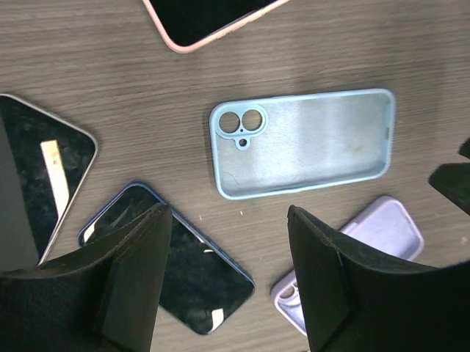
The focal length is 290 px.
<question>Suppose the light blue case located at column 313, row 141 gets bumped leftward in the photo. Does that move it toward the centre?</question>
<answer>yes</answer>
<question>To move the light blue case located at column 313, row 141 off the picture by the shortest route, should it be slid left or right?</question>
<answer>right</answer>
